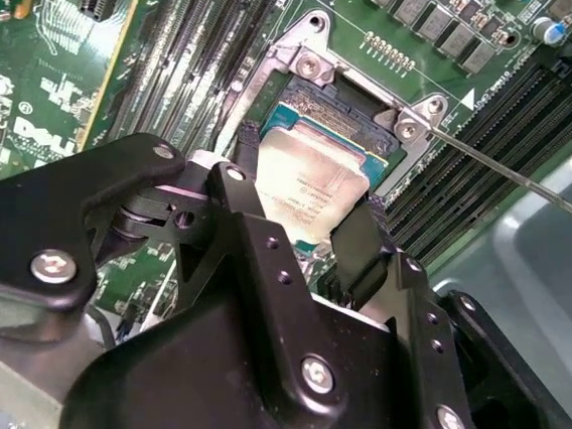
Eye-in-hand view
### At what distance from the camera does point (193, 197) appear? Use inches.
4 inches.

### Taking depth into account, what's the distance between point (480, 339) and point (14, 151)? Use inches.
7 inches.

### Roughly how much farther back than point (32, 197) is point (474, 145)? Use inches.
4 inches.

